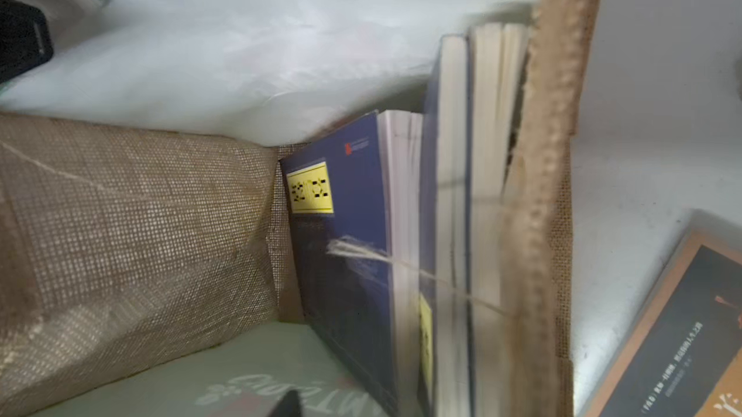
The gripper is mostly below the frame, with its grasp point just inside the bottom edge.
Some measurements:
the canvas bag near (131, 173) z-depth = 21.7 centimetres.
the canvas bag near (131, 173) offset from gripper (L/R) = 15.4 centimetres to the left.
